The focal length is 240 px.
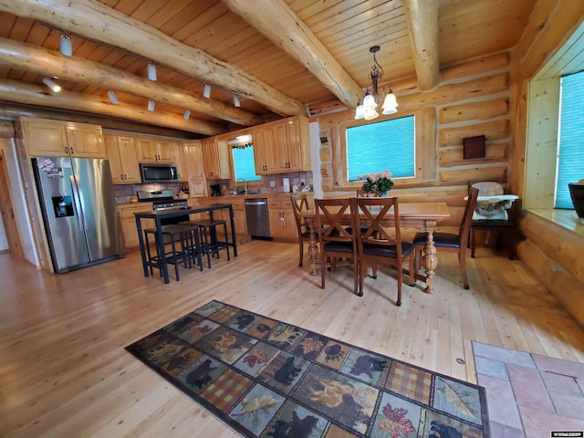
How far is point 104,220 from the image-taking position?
4109 mm

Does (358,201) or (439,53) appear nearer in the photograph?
(358,201)

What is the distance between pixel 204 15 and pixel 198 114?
325cm

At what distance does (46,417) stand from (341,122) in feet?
15.6

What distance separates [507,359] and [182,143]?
640cm

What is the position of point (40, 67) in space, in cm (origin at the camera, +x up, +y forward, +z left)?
(156, 245, 260)

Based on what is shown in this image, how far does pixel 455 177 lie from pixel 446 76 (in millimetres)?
1457

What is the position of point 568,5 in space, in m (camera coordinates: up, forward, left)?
(1.63, 1.80, -2.11)

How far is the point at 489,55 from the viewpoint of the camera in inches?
124

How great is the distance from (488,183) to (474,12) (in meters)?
2.02

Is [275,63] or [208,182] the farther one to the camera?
[208,182]

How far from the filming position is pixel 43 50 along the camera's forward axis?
2441 millimetres

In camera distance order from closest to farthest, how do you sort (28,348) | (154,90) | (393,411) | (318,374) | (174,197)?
(393,411) < (318,374) < (28,348) < (154,90) < (174,197)

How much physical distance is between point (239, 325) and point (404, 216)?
1778 millimetres

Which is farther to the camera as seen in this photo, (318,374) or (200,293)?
(200,293)

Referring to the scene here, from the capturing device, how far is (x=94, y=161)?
399cm

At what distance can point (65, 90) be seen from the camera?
3.48m

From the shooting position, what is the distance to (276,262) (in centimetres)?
354

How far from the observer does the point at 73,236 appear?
3.81 metres

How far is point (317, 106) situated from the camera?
4535mm

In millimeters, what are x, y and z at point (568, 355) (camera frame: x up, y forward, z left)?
(-836, 1450, -1692)

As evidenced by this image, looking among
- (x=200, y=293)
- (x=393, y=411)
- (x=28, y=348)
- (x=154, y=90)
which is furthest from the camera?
(x=154, y=90)

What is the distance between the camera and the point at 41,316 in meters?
2.33
